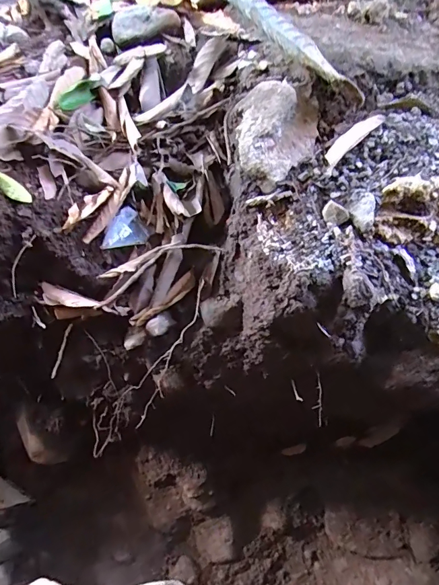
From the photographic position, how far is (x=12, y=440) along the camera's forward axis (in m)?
0.963

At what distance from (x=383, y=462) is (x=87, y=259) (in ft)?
2.328

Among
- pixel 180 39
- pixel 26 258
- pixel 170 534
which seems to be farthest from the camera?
pixel 170 534

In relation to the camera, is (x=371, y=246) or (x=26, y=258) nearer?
(x=371, y=246)

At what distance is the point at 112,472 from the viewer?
0.921 metres

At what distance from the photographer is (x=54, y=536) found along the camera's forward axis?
90.4cm

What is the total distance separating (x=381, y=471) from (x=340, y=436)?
0.345 ft

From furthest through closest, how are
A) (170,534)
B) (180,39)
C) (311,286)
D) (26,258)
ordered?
(170,534) > (180,39) > (26,258) > (311,286)

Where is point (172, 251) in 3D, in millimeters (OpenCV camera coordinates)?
(-59, -51, 487)

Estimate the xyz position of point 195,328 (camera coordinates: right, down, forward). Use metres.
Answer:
(-0.031, 0.047, 0.516)

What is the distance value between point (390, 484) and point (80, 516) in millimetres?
695

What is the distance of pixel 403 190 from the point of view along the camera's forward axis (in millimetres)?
418

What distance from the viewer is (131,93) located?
535 millimetres

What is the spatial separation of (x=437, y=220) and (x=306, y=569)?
2.630 ft

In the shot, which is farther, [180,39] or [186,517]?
[186,517]

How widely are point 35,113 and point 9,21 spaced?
0.192m

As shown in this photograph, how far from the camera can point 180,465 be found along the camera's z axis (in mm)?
815

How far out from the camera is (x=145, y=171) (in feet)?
1.725

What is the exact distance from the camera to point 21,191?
0.462 meters

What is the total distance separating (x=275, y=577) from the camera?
0.844 m

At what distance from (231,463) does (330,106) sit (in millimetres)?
676

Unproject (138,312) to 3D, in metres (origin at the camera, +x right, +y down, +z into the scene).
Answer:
(-0.106, 0.026, 0.511)

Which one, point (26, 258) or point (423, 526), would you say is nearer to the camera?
point (26, 258)
